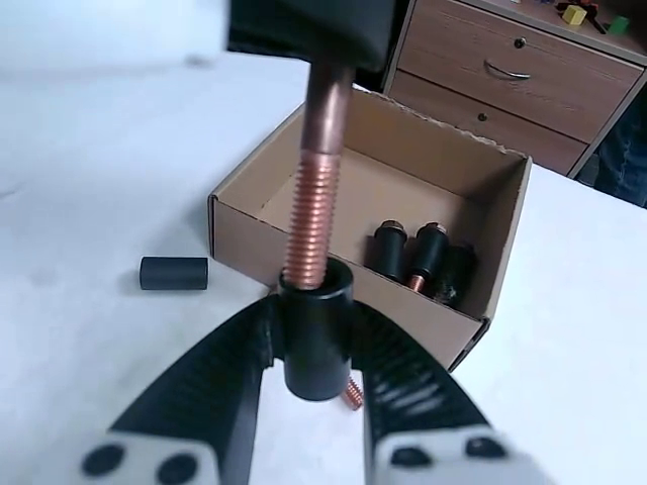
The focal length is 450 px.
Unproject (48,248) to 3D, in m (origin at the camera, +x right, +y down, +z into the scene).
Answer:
(-0.161, 0.003, 0.259)

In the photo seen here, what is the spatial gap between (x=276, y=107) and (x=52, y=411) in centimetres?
28.8

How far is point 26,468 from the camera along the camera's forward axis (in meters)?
0.184

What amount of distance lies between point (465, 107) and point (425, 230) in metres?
0.857

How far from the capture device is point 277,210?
1.018ft

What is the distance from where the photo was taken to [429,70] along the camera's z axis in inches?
40.95

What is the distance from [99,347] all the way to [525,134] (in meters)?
1.024

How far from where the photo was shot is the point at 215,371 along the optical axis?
3.95 inches

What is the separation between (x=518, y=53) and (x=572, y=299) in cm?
79.9

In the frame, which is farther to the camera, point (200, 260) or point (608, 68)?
point (608, 68)

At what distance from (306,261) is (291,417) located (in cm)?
12.8

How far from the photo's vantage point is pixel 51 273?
0.248 meters

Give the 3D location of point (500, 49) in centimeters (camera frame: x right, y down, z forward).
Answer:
(34.9, -40.3, 95.0)

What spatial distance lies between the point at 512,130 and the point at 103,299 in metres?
1.003

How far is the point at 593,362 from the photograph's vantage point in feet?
0.891

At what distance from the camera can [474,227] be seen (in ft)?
1.086

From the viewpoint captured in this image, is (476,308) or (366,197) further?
(366,197)

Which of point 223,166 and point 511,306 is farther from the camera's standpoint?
point 223,166

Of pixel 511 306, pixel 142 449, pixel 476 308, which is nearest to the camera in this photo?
pixel 142 449

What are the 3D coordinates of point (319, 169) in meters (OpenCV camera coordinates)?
(-0.003, -0.017, 0.107)

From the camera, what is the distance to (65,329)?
228mm

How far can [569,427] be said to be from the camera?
0.240 meters

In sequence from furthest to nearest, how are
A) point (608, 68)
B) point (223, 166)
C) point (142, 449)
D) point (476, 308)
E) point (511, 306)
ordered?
point (608, 68) → point (223, 166) → point (511, 306) → point (476, 308) → point (142, 449)
